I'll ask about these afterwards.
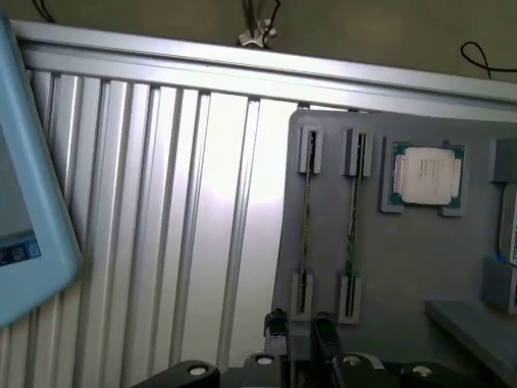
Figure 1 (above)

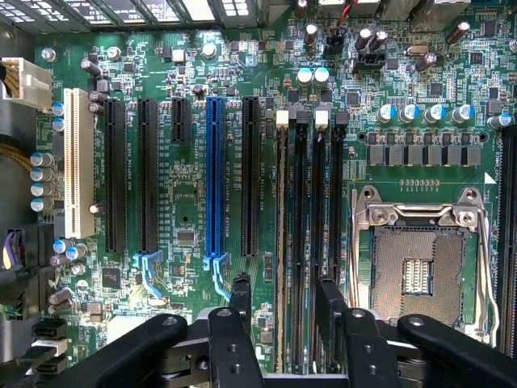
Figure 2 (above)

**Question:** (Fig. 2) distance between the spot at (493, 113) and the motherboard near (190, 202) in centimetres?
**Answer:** The vector from the spot at (493, 113) to the motherboard near (190, 202) has a length of 17.8 centimeters.

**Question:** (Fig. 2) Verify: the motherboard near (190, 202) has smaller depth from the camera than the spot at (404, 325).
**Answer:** No.

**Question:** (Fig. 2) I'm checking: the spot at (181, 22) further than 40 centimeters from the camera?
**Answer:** No.

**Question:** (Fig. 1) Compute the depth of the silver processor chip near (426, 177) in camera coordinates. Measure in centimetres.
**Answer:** In camera coordinates, the silver processor chip near (426, 177) has a depth of 29.5 centimeters.

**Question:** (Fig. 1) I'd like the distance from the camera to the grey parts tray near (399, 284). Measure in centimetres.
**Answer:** Relative to the camera, the grey parts tray near (399, 284) sits at a depth of 31.0 centimeters.

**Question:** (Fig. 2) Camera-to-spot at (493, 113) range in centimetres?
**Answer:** The camera's distance to the spot at (493, 113) comes out to 17.4 centimeters.

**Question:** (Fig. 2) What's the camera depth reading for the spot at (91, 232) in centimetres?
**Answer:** The camera's distance to the spot at (91, 232) comes out to 19.1 centimeters.

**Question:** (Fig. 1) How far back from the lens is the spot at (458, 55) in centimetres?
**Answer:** The distance from the camera to the spot at (458, 55) is 115.1 centimeters.

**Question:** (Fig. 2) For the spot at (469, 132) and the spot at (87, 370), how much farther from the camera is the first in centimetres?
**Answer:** Compared with the spot at (87, 370), the spot at (469, 132) is farther from the lens by 9.6 centimeters.

